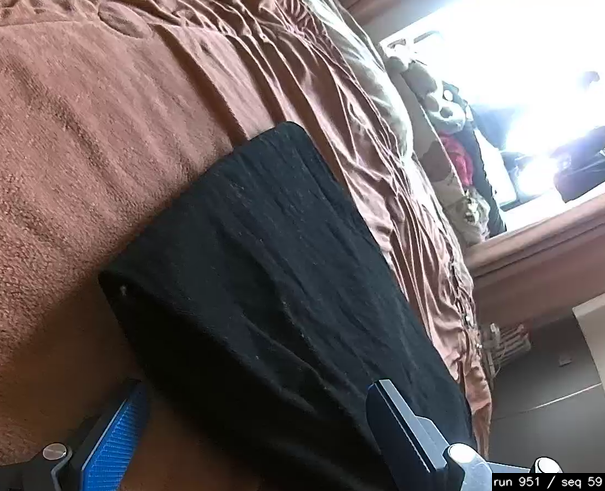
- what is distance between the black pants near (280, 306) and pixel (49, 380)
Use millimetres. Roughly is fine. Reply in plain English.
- The 3D distance between the black pants near (280, 306) and pixel (49, 380) comes to 104 mm.
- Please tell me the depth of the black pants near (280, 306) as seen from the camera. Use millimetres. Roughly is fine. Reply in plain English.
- Measured from the camera, the black pants near (280, 306) are 155 mm away.
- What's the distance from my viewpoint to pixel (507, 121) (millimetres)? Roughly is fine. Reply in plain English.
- The camera is separated from pixel (507, 121) by 1659 mm.
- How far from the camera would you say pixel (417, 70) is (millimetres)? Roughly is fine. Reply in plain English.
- The distance between the camera and pixel (417, 70) comes out to 1405 mm.
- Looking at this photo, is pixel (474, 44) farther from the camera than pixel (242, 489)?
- yes
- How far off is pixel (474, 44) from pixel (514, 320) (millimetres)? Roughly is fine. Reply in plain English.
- Taking depth into account, pixel (514, 320) and pixel (474, 44) are 1713 mm apart.
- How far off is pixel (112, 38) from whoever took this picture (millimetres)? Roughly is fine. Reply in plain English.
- The distance between the lens and pixel (112, 38) is 182 mm.
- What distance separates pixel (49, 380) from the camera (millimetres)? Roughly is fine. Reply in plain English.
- From where the picture was taken, pixel (49, 380) is about 79 mm away.
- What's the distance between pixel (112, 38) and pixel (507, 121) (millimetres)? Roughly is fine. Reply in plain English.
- Measured in 3D, the distance from pixel (112, 38) to pixel (507, 121) is 2097 mm.
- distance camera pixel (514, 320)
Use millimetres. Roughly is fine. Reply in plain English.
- Measured from the camera, pixel (514, 320) is 1716 mm away.
